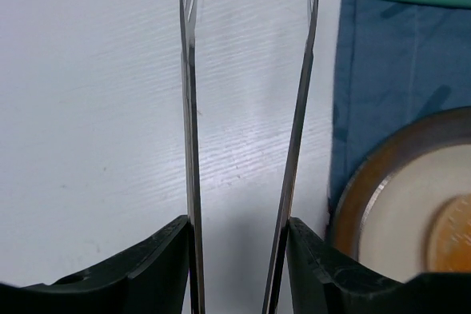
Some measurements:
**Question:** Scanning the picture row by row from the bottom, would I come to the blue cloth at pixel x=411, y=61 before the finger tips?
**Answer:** No

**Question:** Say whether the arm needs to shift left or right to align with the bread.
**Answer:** Right

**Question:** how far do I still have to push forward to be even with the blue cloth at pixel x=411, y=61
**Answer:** About 17 centimeters

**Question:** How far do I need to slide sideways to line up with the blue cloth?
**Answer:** 14 centimeters right

